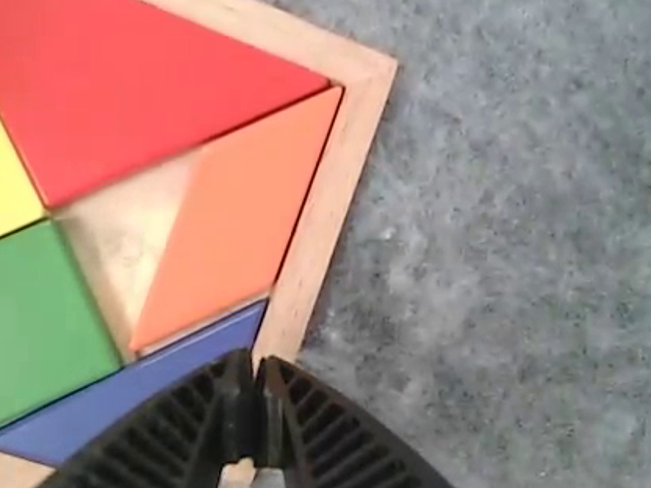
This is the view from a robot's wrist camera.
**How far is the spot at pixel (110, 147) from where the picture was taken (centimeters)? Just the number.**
15

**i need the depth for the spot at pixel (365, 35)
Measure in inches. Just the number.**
7

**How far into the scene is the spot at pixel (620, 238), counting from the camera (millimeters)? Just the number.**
183

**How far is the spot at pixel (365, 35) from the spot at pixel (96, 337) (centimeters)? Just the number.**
9

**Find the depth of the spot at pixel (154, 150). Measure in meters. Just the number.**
0.15

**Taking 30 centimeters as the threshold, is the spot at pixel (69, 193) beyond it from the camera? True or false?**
False.

